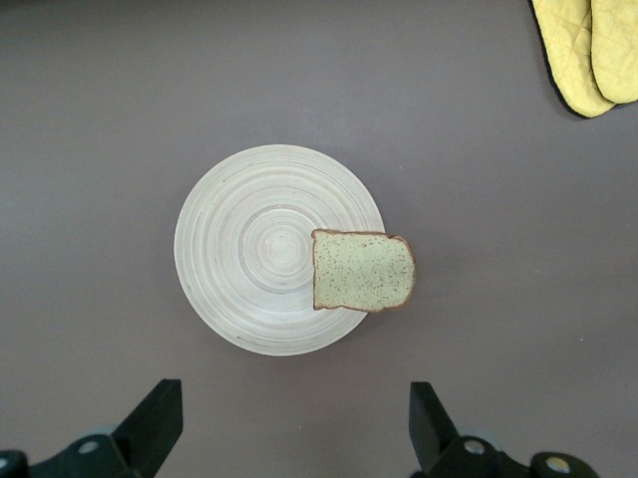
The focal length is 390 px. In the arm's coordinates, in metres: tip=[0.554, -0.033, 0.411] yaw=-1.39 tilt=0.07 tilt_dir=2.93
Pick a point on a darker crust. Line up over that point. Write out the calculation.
Darker crust: pixel (329, 231)
Going straight down, the gripper lands at: (322, 245)
Error right in the picture ≈ 0.011 m
Error up in the picture ≈ 0.019 m
Picture right, in the arm's axes = (cos(yaw), sin(yaw)) = (cos(-1.39), sin(-1.39)) = (0.180, -0.984)
Picture up, in the arm's axes = (-sin(yaw), cos(yaw)) = (0.984, 0.180)
Move = error right × picture right + error up × picture up = 0.011 × (0.180, -0.984) + 0.019 × (0.984, 0.180) = (0.021, -0.007) m
Target = tip + move = (0.554, -0.033) + (0.021, -0.007) = (0.575, -0.040) m
Distance to move = √(0.021² + (-0.007)²) = 0.022 m
Lined up before moving (within 0.02 m)? 0.022 ≥ 0.02, so no
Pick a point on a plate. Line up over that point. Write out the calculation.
Plate: pixel (251, 214)
Going straight down, the gripper lands at: (322, 245)
Error right in the picture ≈ -0.102 m
Error up in the picture ≈ 0.043 m
Picture right, in the arm's axes = (cos(yaw), sin(yaw)) = (cos(-1.39), sin(-1.39)) = (0.180, -0.984)
Picture up, in the arm's axes = (-sin(yaw), cos(yaw)) = (0.984, 0.180)
Move = error right × picture right + error up × picture up = -0.102 × (0.180, -0.984) + 0.043 × (0.984, 0.180) = (0.024, 0.108) m
Target = tip + move = (0.554, -0.033) + (0.024, 0.108) = (0.578, 0.075) m
Distance to move = √(0.024² + 0.108²) = 0.111 m
Lined up before moving (within 0.02 m)? 0.111 ≥ 0.02, so no
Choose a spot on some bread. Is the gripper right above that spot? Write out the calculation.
Bread: pixel (364, 269)
Going straight down, the gripper lands at: (322, 245)
Error right in the picture ≈ 0.058 m
Error up in the picture ≈ -0.030 m
Picture right, in the arm's axes = (cos(yaw), sin(yaw)) = (cos(-1.39), sin(-1.39)) = (0.180, -0.984)
Picture up, in the arm's axes = (-sin(yaw), cos(yaw)) = (0.984, 0.180)
Move = error right × picture right + error up × picture up = 0.058 × (0.180, -0.984) + (-0.030) × (0.984, 0.180) = (-0.019, -0.062) m
Target = tip + move = (0.554, -0.033) + (-0.019, -0.062) = (0.535, -0.095) m
Distance to move = √((-0.019)² + (-0.062)²) = 0.065 m
Lined up (within 0.02 m)? 0.065 ≥ 0.02, so no
